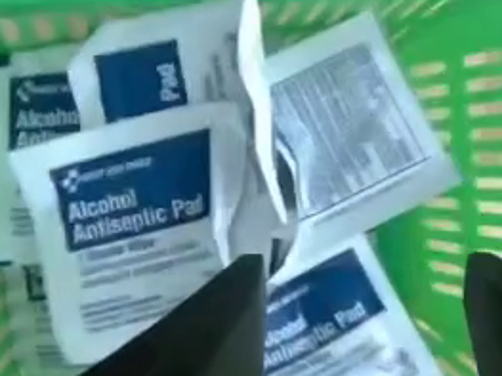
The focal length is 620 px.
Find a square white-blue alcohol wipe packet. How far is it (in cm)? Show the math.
Pixel: (130, 186)
Edge pixels: (41, 258), (235, 209)
Apparent size = sqrt((235 - 41)**2 + (258 - 209)**2) = 200 px
Actual size ~ 4.2 cm
Distance = focal length * actual size / apparent size = 620 * 4.2 / 200 = 13.0 cm
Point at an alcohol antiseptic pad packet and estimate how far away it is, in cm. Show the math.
Pixel: (373, 163)
Edge pixels: (289, 47), (377, 223)
Apparent size = sqrt((377 - 289)**2 + (223 - 47)**2) = 197 px
Actual size ~ 4.6 cm
Distance = focal length * actual size / apparent size = 620 * 4.6 / 197 = 14.5 cm
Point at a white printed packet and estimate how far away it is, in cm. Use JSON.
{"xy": [352, 369], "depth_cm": 14.3}
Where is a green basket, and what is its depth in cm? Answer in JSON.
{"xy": [462, 16], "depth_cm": 17.2}
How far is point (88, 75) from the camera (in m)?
0.130
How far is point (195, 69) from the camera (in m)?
0.133
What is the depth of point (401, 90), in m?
0.157
